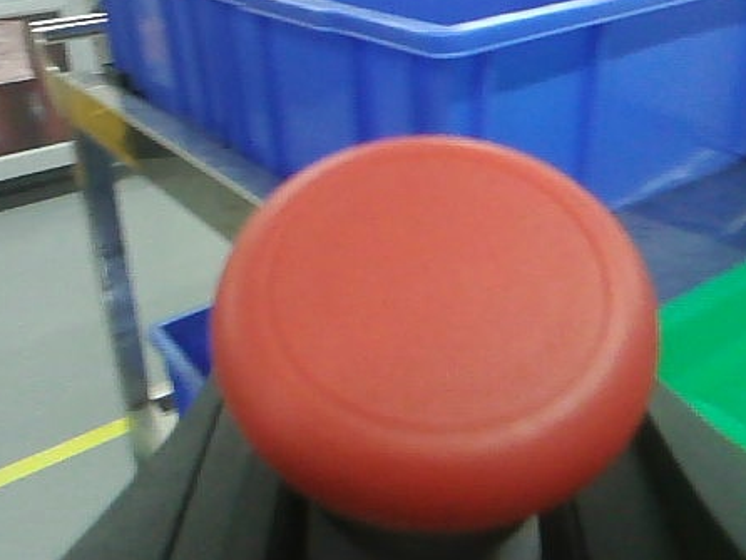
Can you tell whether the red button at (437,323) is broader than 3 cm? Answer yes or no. Yes
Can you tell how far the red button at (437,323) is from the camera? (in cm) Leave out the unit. 7.4
